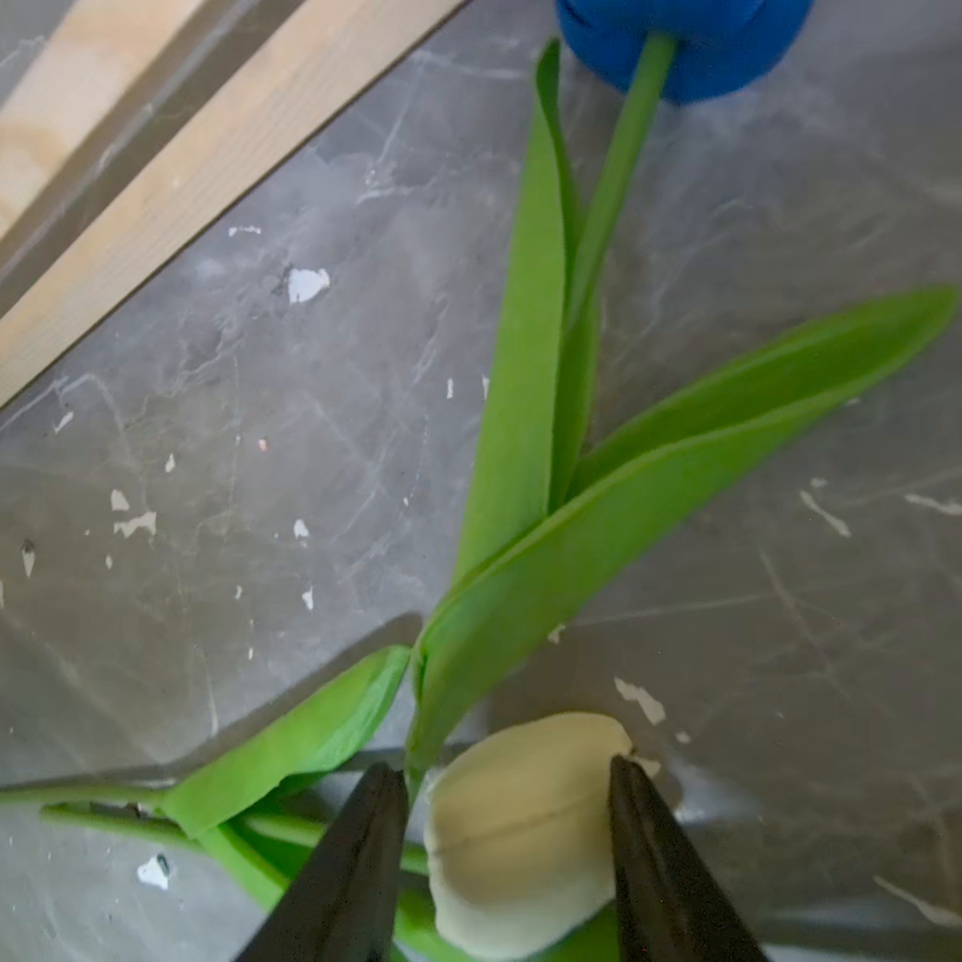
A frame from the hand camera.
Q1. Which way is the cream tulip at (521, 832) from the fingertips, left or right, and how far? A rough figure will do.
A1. Right by 5 mm.

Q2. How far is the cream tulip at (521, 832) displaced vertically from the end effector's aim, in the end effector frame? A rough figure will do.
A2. Down by 5 mm.

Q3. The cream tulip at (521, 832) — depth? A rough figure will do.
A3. About 95 mm.

